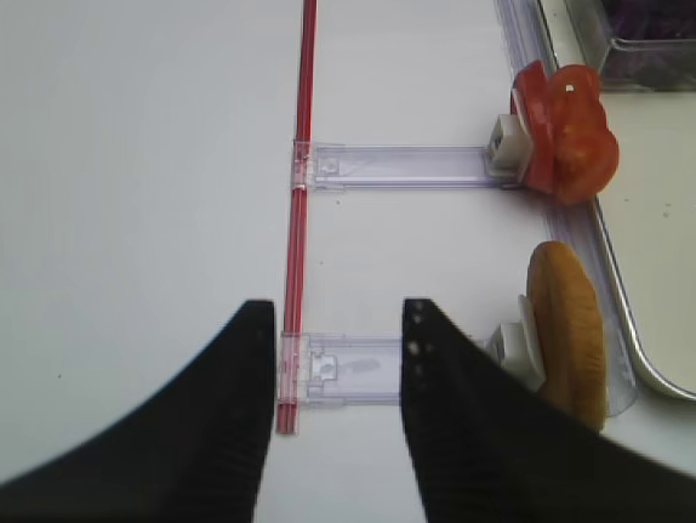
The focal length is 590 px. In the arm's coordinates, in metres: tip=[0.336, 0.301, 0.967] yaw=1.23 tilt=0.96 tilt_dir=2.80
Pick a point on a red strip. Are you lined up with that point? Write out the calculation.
Red strip: at (297, 237)
Going straight down, the gripper lands at: (333, 497)
Gap right in the image: about -0.022 m
Gap up in the image: about 0.150 m
Image right, in the arm's axes = (cos(yaw), sin(yaw)) = (cos(1.23), sin(1.23)) = (0.334, 0.942)
Image up, in the arm's axes = (-sin(yaw), cos(yaw)) = (-0.942, 0.334)
Move = gap right * image right + gap up * image up = -0.022 * (0.334, 0.942) + 0.150 * (-0.942, 0.334) = (-0.149, 0.029) m
Goal = tip + move = (0.336, 0.301) + (-0.149, 0.029) = (0.187, 0.330) m
Length of the move = sqrt((-0.149)^2 + 0.029^2) = 0.152 m
Lined up (within 0.02 m)? 0.152 >= 0.02, so no
